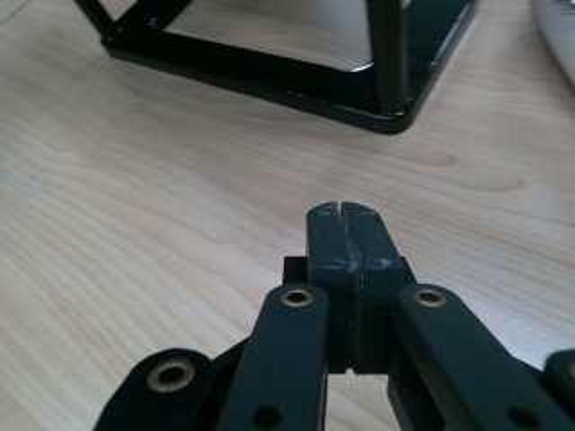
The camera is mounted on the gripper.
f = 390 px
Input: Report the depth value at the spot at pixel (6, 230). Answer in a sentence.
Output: The distance from the camera to the spot at pixel (6, 230) is 26.2 cm.
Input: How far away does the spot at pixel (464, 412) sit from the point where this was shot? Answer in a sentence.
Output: The estimated depth of the spot at pixel (464, 412) from the camera is 4.8 cm.
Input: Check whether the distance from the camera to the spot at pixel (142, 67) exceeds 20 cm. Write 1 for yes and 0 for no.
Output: 1
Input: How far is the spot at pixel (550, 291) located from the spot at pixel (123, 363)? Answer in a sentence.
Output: The estimated distance from the spot at pixel (123, 363) to the spot at pixel (550, 291) is 19.4 cm.
